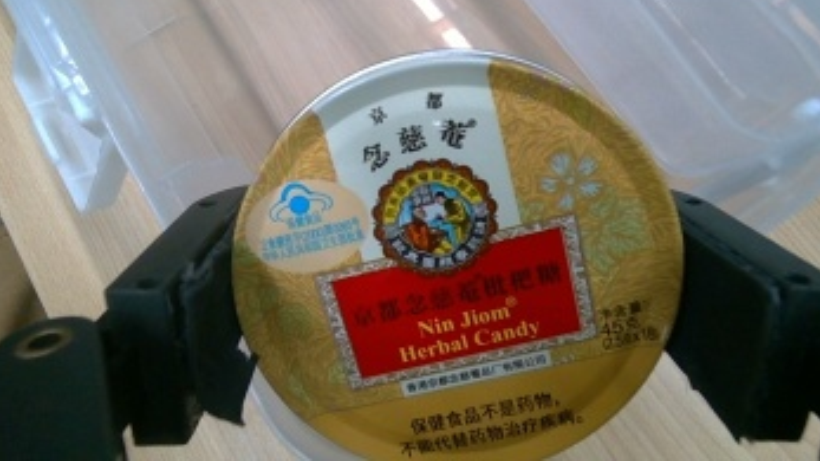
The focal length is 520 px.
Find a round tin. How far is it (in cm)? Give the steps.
Position in the image: (457, 256)
Opposite edges: (235, 254), (681, 254)
Apparent span = 681 - 235 = 446 px
Physical span ≈ 6.0 cm
Distance from the camera = focal length × physical span / apparent span = 520 × 6.0 / 446 = 7.0 cm
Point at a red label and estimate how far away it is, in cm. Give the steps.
Position in the image: (421, 320)
Opposite edges: (346, 329), (572, 279)
Apparent span = √((572 - 346)² + (329 - 279)²) = 231 px
Physical span ≈ 3.1 cm
Distance from the camera = focal length × physical span / apparent span = 520 × 3.1 / 231 = 7.0 cm
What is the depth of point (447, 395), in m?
0.07
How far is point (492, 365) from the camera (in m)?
0.07
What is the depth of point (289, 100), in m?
0.25
